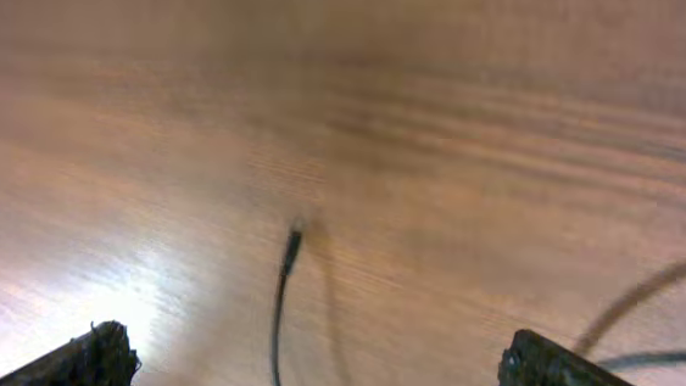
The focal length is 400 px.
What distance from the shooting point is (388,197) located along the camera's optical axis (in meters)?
0.22

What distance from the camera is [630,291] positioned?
0.18 meters

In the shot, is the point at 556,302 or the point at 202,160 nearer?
the point at 556,302

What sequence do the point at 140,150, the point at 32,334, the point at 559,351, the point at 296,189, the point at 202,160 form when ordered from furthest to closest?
the point at 32,334
the point at 140,150
the point at 202,160
the point at 296,189
the point at 559,351

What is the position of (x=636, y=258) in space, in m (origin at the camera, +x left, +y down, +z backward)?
(-0.130, 0.029, -0.181)

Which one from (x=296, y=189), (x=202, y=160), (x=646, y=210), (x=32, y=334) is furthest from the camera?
(x=32, y=334)

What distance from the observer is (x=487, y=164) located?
0.20 m

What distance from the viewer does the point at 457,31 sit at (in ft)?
0.70

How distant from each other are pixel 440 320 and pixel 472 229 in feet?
0.16

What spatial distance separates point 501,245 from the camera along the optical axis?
0.20m

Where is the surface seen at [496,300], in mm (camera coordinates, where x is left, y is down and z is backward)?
(-75, 53, -198)

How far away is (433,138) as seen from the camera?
0.21 metres

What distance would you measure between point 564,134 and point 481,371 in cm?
12.2

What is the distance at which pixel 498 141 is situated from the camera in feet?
0.67

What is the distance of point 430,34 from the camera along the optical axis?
0.22 metres

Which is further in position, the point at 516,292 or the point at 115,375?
the point at 516,292

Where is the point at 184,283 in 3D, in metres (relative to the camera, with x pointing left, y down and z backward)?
(0.108, 0.061, -0.262)

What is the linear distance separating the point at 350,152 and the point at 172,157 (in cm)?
13.2

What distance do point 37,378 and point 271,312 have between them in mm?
180

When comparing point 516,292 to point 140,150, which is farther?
point 140,150

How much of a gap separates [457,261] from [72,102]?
1.056 feet

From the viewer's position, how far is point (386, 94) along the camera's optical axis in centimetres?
22.4

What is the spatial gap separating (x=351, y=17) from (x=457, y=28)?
62mm
